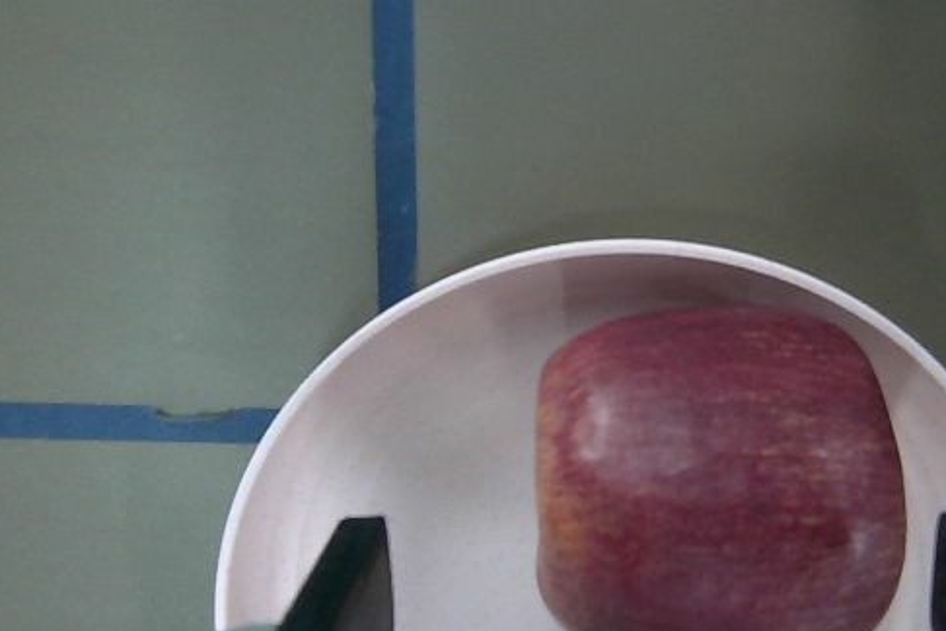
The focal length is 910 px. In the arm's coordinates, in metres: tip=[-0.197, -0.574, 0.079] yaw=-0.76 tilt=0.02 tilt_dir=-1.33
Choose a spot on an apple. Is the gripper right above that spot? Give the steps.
Apple: pixel (723, 507)
Where the gripper would land: (659, 544)
Error right in the image: about 0.010 m
Error up in the image: about 0.008 m
Image right, in the arm's axes = (cos(yaw), sin(yaw)) = (cos(-0.76), sin(-0.76)) = (0.725, -0.689)
Image up, in the arm's axes = (-sin(yaw), cos(yaw)) = (0.689, 0.725)
Move = error right * image right + error up * image up = 0.010 * (0.725, -0.689) + 0.008 * (0.689, 0.725) = (0.013, -0.001) m
New position = tip + move = (-0.197, -0.574) + (0.013, -0.001) = (-0.184, -0.575) m
Distance to move = sqrt(0.013^2 + (-0.001)^2) = 0.013 m
Lined up (within 0.02 m)? 0.013 < 0.02, so yes
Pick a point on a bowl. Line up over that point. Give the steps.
Bowl: pixel (411, 425)
Where the gripper would land: (659, 544)
Error right in the image: about -0.057 m
Error up in the image: about 0.000 m
Image right, in the arm's axes = (cos(yaw), sin(yaw)) = (cos(-0.76), sin(-0.76)) = (0.725, -0.689)
Image up, in the arm's axes = (-sin(yaw), cos(yaw)) = (0.689, 0.725)
Move = error right * image right + error up * image up = -0.057 * (0.725, -0.689) + 0.000 * (0.689, 0.725) = (-0.041, 0.039) m
New position = tip + move = (-0.197, -0.574) + (-0.041, 0.039) = (-0.238, -0.535) m
Distance to move = sqrt((-0.041)^2 + 0.039^2) = 0.057 m
Lined up before moving (within 0.02 m)? 0.057 >= 0.02, so no
